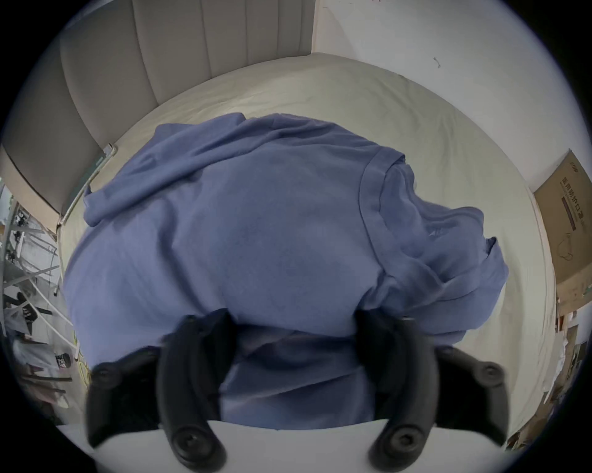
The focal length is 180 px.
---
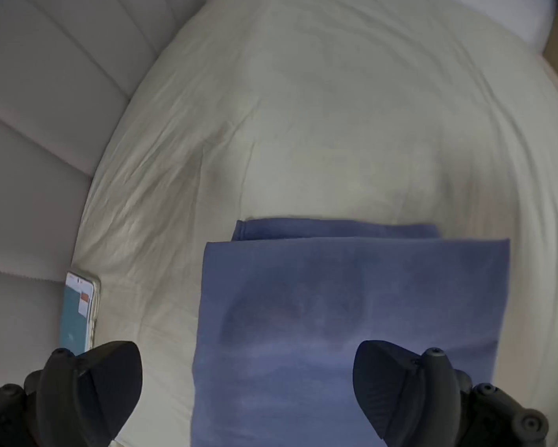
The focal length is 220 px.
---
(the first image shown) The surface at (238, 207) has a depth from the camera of 0.137 m.
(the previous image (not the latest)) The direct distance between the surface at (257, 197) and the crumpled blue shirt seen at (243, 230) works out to 0.030 m.
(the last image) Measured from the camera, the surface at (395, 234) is 0.179 m away.
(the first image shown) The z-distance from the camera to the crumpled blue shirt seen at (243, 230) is 0.133 m.
